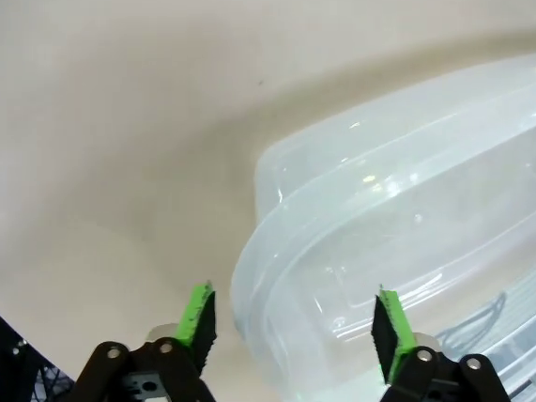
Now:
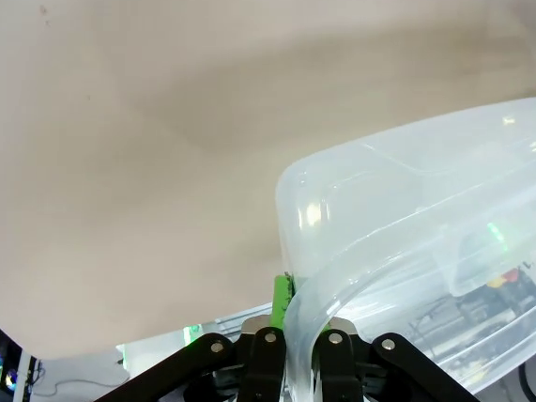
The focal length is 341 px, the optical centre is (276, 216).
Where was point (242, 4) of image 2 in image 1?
out of view
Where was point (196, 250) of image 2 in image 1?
[497, 186]
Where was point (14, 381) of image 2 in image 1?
out of view
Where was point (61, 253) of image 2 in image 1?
[286, 219]
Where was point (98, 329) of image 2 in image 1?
[306, 368]
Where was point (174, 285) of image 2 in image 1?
[454, 256]
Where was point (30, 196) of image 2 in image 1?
[242, 82]
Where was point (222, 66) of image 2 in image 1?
out of view
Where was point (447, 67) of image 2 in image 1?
out of view
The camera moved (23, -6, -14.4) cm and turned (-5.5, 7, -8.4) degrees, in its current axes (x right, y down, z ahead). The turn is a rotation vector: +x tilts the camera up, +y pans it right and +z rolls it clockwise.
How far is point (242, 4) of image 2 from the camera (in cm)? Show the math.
In image 1: out of view, so can't triangulate
Depth by eye ≈ 23.6 cm
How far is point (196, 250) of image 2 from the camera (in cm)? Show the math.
In image 1: (497, 186)
Lens distortion: too large to triangulate
Depth by eye ≈ 37.6 cm
